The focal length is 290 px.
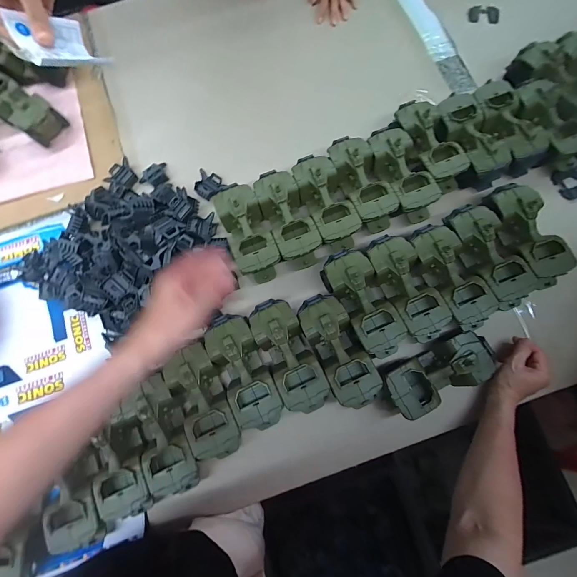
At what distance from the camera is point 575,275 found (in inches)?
17.04

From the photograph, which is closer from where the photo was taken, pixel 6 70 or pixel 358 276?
pixel 358 276

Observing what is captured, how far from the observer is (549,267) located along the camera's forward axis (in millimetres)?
473

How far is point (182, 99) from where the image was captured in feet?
2.50

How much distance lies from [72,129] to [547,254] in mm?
979

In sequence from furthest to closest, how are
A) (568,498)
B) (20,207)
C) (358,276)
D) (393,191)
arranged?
(568,498) → (20,207) → (393,191) → (358,276)

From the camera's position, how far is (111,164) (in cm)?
63.1

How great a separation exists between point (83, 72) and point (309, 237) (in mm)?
693

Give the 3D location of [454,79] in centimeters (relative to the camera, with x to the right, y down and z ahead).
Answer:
(36.6, -46.0, 64.8)

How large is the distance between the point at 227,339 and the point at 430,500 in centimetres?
98.8

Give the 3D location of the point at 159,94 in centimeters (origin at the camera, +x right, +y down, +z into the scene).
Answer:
(-32.4, -48.7, 73.5)

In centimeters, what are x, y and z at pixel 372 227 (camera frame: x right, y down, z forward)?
(16.0, -11.6, 55.8)

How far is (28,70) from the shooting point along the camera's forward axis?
663 millimetres

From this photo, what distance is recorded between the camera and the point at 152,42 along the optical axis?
2.313ft

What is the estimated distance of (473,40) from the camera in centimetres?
66.9

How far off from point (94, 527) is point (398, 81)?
1008mm

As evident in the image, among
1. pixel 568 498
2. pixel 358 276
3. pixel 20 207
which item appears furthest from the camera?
pixel 568 498

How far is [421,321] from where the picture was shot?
0.48m

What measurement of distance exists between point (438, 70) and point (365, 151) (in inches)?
12.22

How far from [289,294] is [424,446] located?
31.88 inches

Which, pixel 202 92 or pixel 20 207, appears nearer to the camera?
pixel 20 207

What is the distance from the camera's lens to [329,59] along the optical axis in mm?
716

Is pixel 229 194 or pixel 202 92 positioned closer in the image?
pixel 229 194
